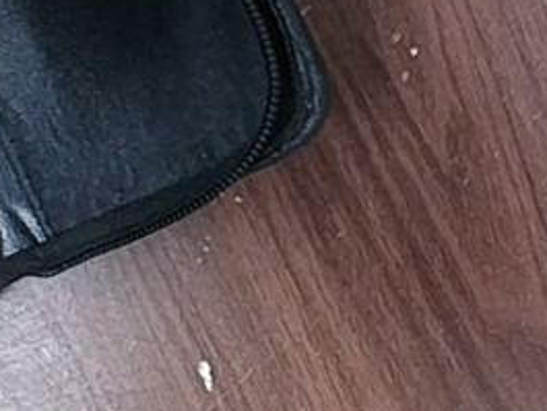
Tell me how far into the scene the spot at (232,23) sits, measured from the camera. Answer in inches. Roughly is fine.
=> 6 in
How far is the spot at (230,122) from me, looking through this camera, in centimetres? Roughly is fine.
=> 16 cm
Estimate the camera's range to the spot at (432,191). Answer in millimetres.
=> 202 mm
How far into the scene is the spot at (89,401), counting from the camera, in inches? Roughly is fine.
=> 8 in
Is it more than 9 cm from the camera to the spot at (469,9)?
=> yes
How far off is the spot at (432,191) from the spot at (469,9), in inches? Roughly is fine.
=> 2 in
